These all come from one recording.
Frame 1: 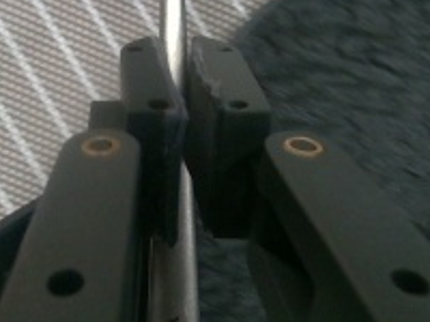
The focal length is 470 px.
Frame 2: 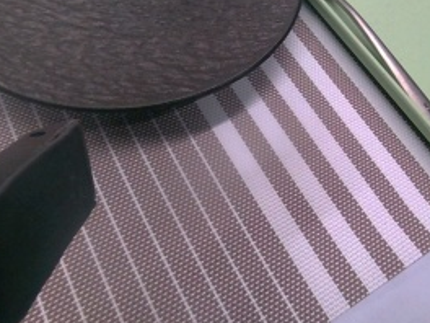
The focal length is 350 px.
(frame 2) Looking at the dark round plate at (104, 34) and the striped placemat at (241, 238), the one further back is the dark round plate.
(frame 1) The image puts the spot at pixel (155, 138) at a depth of 8.3 cm.
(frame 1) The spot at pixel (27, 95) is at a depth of 12.2 cm.
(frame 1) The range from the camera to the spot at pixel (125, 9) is 12.7 cm.
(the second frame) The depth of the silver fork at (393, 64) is 20.5 cm.
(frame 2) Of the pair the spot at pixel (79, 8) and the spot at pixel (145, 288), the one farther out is the spot at pixel (79, 8).
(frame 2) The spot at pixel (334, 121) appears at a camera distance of 19.3 cm.
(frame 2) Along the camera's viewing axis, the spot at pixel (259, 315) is 14.9 cm out.
